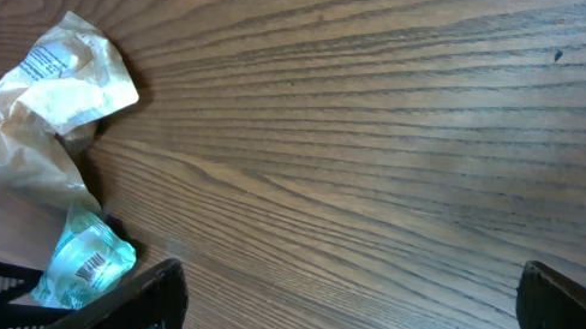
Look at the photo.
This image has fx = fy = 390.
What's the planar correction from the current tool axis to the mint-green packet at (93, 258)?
Left: 207 millimeters / down: 145 millimeters.
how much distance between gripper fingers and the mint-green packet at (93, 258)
304 millimeters.
